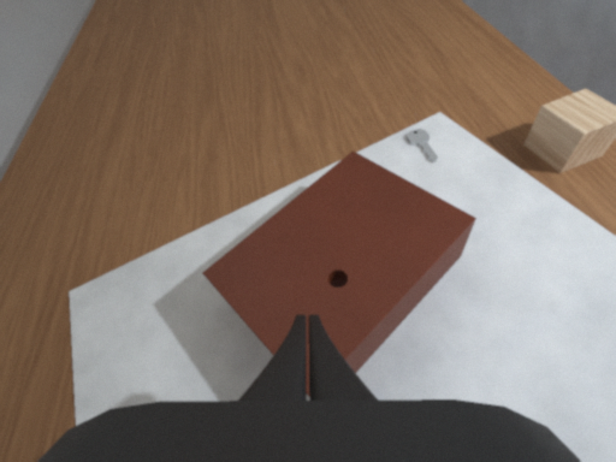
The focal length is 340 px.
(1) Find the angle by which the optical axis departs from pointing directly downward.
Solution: about 37°
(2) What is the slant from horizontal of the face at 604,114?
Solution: about 0°
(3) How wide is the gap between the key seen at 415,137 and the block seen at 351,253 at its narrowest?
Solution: about 3 inches
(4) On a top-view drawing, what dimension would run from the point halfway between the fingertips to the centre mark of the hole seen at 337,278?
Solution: about 2 inches
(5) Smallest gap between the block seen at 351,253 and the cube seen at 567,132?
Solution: about 5 inches
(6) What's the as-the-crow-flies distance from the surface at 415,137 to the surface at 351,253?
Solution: about 7 inches
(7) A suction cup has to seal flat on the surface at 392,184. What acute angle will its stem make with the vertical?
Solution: about 0°
